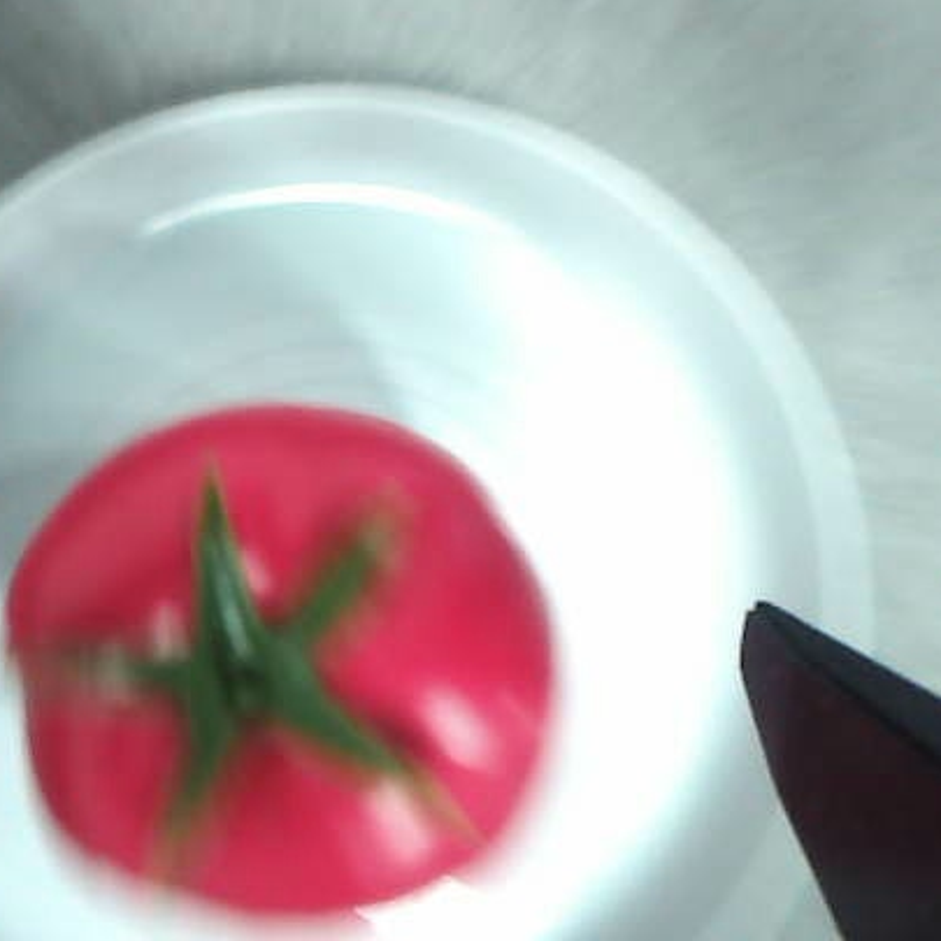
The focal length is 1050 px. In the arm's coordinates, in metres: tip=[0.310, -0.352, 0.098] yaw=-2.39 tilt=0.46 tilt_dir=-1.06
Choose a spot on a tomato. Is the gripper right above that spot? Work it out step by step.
Tomato: pixel (293, 661)
Where the gripper would land: (350, 620)
Gap right in the picture ≈ -0.007 m
Gap up in the picture ≈ -0.004 m
Picture right, in the arm's axes = (cos(yaw), sin(yaw)) = (cos(-2.39), sin(-2.39)) = (-0.731, -0.683)
Picture up, in the arm's axes = (-sin(yaw), cos(yaw)) = (0.683, -0.731)
Move = gap right × picture right + gap up × picture up = -0.007 × (-0.731, -0.683) + (-0.004) × (0.683, -0.731) = (0.002, 0.008) m
Target = tip + move = (0.310, -0.352) + (0.002, 0.008) = (0.312, -0.344) m
Distance to move = √(0.002² + 0.008²) = 0.008 m
Lined up (within 0.02 m)? 0.008 < 0.02, so yes
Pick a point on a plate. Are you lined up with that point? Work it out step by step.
Plate: pixel (642, 335)
Where the gripper would land: (350, 620)
Gap right in the picture ≈ 0.061 m
Gap up in the picture ≈ 0.045 m
Picture right, in the arm's axes = (cos(yaw), sin(yaw)) = (cos(-2.39), sin(-2.39)) = (-0.731, -0.683)
Picture up, in the arm's axes = (-sin(yaw), cos(yaw)) = (0.683, -0.731)
Move = gap right × picture right + gap up × picture up = 0.061 × (-0.731, -0.683) + 0.045 × (0.683, -0.731) = (-0.014, -0.075) m
Target = tip + move = (0.310, -0.352) + (-0.014, -0.075) = (0.296, -0.427) m
Distance to move = √((-0.014)² + (-0.075)²) = 0.076 m
Lined up (within 0.02 m)? 0.076 ≥ 0.02, so no
